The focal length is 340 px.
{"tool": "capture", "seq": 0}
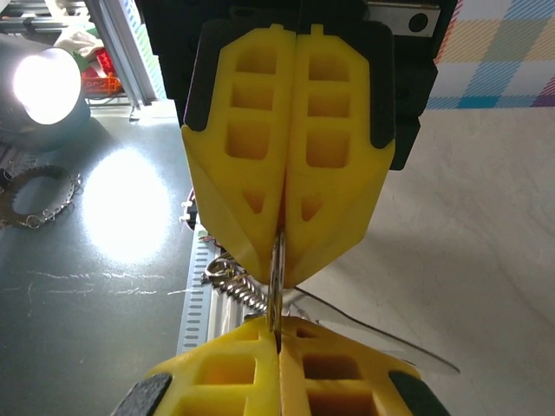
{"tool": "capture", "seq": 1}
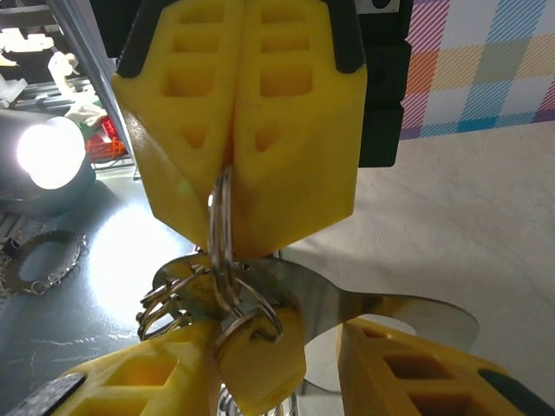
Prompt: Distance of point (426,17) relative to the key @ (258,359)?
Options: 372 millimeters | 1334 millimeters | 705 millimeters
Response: 705 millimeters

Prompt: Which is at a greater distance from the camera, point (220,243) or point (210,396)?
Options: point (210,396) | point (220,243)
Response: point (210,396)

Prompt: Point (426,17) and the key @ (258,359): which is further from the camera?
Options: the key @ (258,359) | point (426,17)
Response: point (426,17)

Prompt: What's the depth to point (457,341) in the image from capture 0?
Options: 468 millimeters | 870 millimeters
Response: 468 millimeters

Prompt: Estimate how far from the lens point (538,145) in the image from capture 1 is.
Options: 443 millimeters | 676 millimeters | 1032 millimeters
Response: 676 millimeters

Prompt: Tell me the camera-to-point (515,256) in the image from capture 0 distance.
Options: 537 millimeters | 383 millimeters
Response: 537 millimeters

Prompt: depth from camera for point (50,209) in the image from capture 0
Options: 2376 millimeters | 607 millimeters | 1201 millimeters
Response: 607 millimeters

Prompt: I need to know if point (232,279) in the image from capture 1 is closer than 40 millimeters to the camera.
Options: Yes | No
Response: No

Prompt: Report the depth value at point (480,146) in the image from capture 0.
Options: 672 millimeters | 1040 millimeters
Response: 672 millimeters

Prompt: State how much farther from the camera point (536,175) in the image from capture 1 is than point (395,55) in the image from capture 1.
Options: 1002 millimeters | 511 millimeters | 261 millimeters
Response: 511 millimeters

